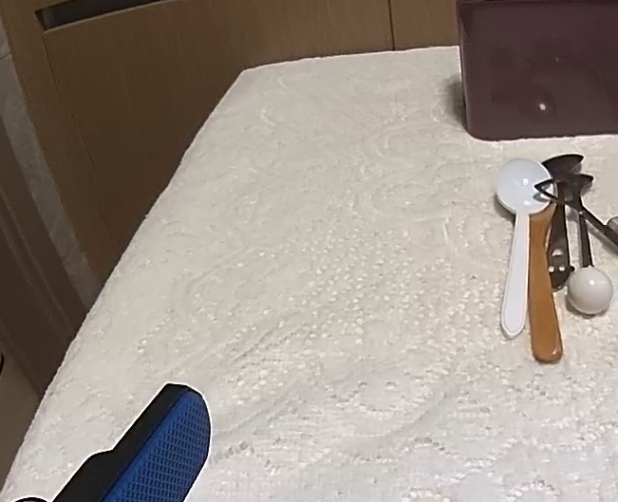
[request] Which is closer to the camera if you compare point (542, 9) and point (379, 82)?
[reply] Closer: point (542, 9)
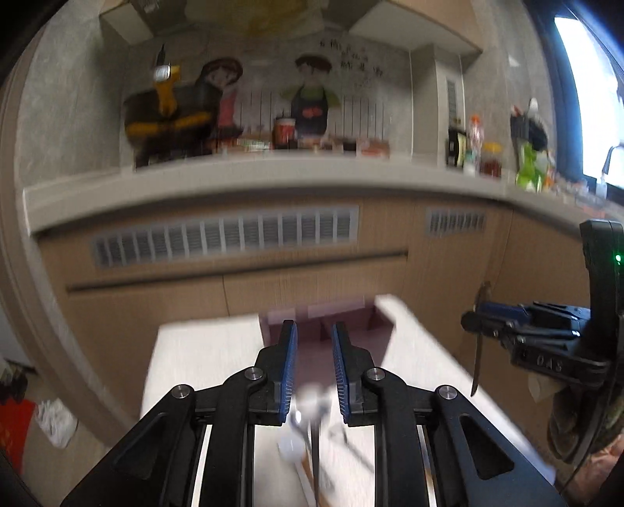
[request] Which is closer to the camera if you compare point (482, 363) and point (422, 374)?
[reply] Closer: point (422, 374)
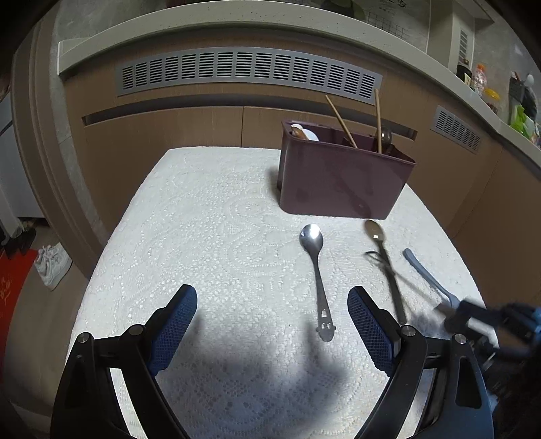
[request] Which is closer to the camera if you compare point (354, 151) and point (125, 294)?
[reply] Closer: point (125, 294)
